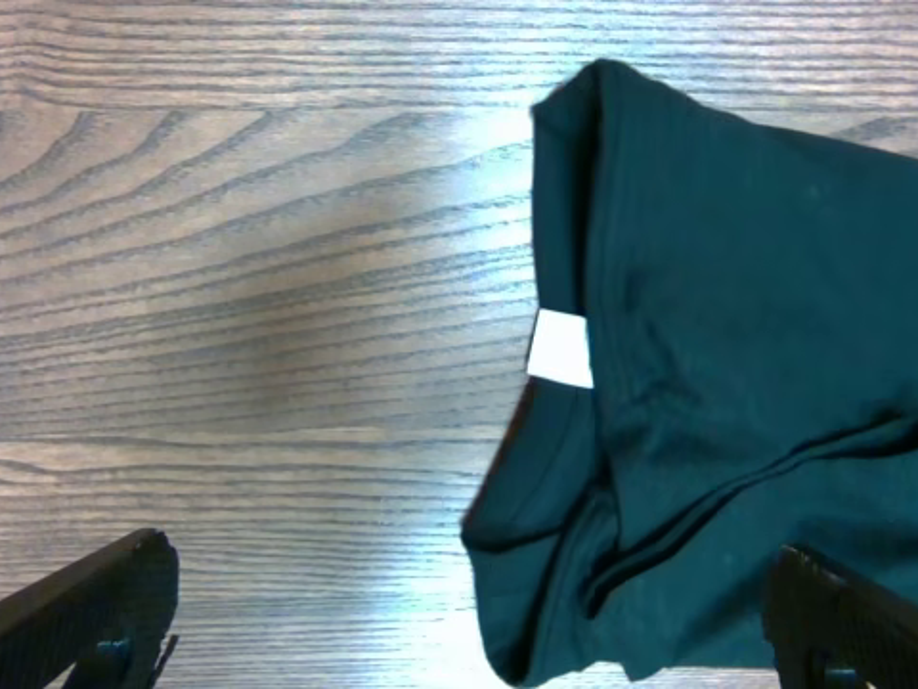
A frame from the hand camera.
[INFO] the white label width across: 22 mm
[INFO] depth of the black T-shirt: 239 mm
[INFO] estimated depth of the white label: 244 mm
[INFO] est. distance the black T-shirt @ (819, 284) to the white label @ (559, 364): 105 mm
